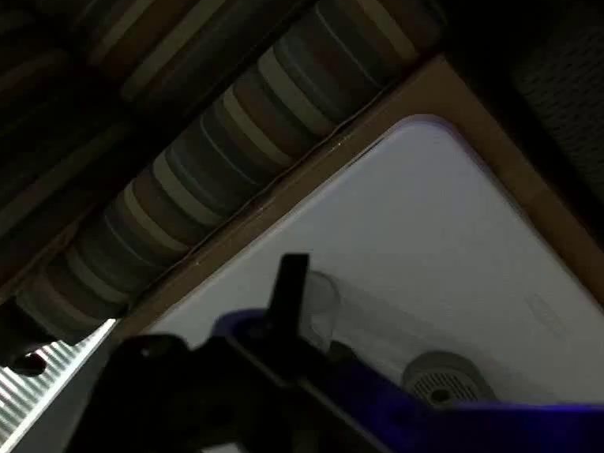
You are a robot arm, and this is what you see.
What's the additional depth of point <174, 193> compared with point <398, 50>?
14.5 cm farther.
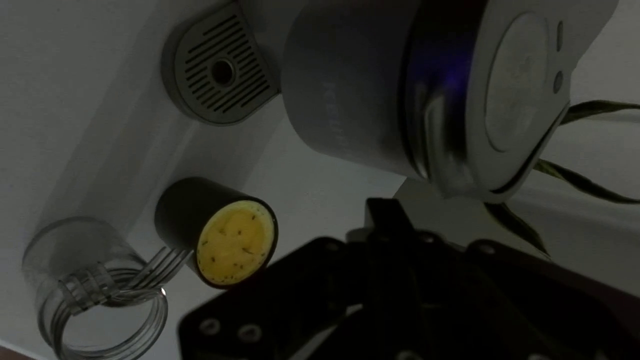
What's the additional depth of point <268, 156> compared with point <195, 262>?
14.7 cm farther.
